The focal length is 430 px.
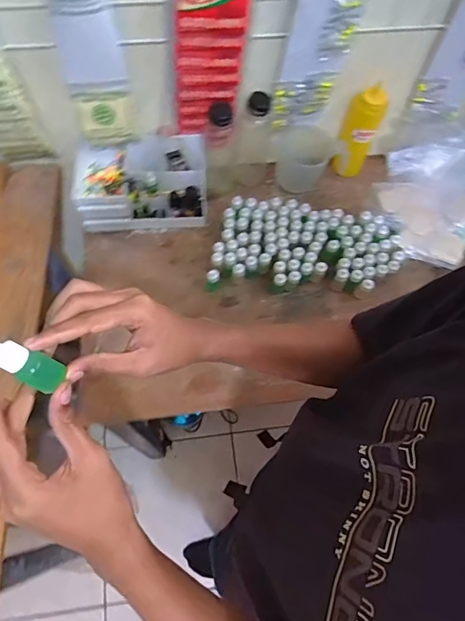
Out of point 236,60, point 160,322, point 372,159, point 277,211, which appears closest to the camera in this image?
point 160,322

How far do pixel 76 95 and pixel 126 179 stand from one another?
0.154m

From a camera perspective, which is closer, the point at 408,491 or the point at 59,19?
the point at 408,491

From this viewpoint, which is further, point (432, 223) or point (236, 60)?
point (432, 223)

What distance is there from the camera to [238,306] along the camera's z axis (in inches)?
30.64

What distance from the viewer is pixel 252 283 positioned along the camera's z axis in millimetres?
787

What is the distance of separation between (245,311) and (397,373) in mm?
471

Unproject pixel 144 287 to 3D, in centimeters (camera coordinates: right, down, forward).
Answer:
(-15.5, -4.3, 76.1)

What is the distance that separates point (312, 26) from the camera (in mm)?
617

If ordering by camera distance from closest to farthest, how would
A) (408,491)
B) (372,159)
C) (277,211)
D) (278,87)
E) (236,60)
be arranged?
(408,491)
(236,60)
(278,87)
(277,211)
(372,159)

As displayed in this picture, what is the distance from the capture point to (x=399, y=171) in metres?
0.866

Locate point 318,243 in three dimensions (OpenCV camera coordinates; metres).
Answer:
(0.153, -0.122, 0.765)

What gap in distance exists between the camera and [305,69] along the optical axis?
0.688 metres

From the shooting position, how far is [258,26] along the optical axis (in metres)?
0.612

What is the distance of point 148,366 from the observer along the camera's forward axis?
0.354 m

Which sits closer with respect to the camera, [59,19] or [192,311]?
[59,19]

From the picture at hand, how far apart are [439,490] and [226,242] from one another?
0.581 meters

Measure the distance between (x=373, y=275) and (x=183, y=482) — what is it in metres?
0.901

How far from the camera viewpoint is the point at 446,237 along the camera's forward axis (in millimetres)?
815

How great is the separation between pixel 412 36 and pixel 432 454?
0.679 meters

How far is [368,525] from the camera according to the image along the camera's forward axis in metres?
0.275

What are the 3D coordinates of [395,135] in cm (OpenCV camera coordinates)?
(32.3, -34.8, 84.1)

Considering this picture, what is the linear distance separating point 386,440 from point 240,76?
588 mm
